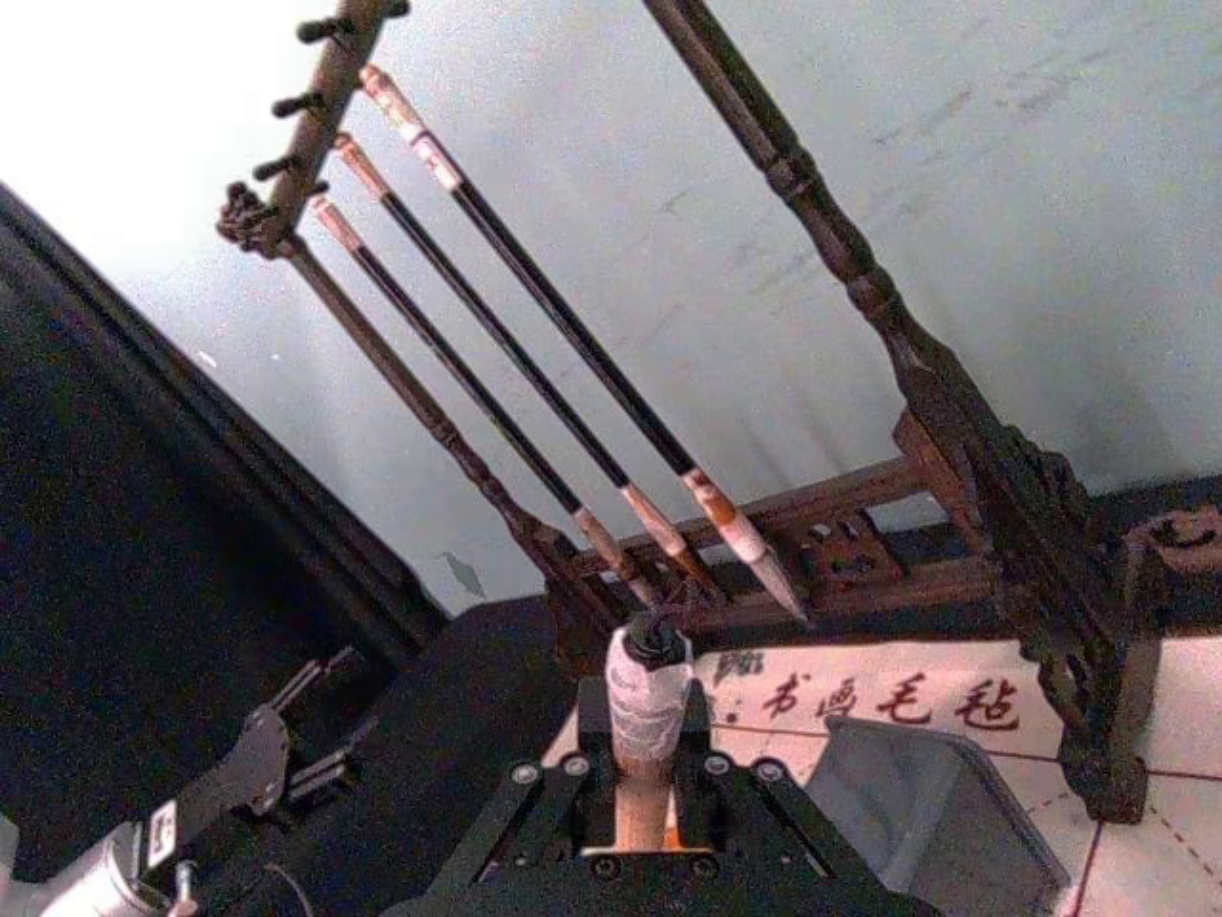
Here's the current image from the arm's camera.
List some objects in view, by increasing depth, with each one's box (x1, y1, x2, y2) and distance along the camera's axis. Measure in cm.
gray plastic container: [806, 716, 1069, 917], 19.1 cm
dark wooden brush rack: [218, 0, 1165, 821], 23.3 cm
black calligraphy brush: [361, 65, 808, 621], 29.4 cm
white calligraphy felt mat: [697, 638, 1222, 917], 37.3 cm
black curtain: [0, 185, 445, 881], 91.9 cm

